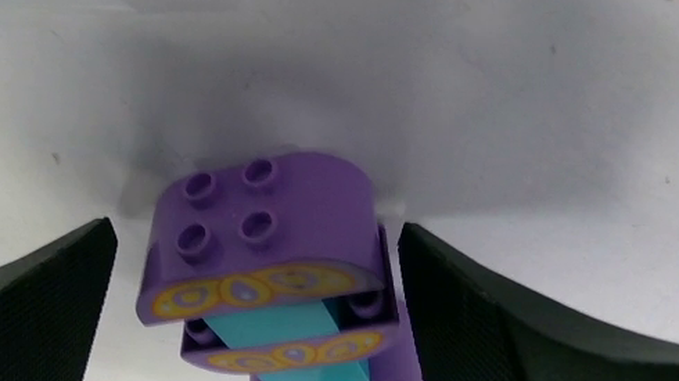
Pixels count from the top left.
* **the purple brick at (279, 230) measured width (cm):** 3.4
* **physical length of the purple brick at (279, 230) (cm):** 5.6
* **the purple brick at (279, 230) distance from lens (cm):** 12.0
